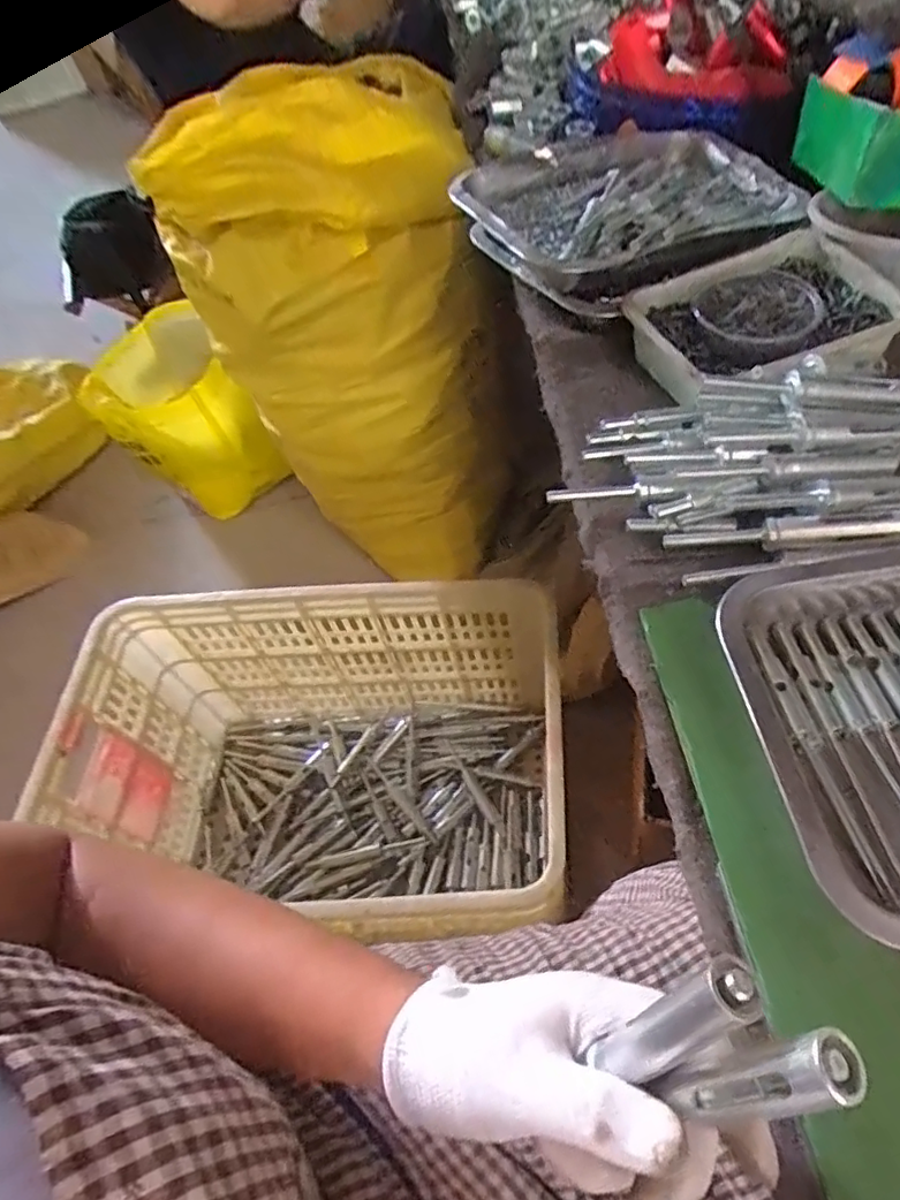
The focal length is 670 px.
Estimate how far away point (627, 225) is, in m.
0.52
